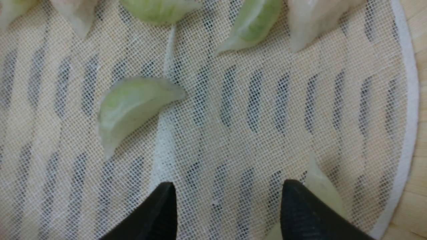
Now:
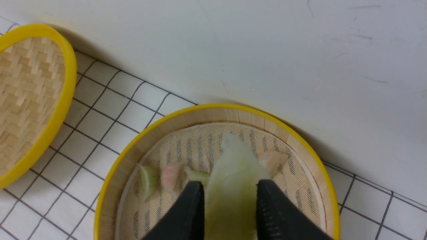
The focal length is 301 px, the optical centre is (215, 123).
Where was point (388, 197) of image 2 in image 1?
out of view
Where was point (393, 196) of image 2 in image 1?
out of view
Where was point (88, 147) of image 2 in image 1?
out of view
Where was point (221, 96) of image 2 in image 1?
out of view
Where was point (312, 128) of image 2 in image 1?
out of view
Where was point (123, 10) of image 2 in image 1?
out of view
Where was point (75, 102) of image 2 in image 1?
out of view
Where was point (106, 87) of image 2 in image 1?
out of view
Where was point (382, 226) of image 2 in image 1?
out of view
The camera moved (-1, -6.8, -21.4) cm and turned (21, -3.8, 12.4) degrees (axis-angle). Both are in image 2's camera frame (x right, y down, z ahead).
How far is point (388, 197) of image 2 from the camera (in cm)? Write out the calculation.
Same point in image 1: out of view, so can't triangulate
Depth by eye ≈ 38.1 cm
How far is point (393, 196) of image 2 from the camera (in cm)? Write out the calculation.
Same point in image 1: out of view, so can't triangulate
Depth by eye ≈ 38.0 cm
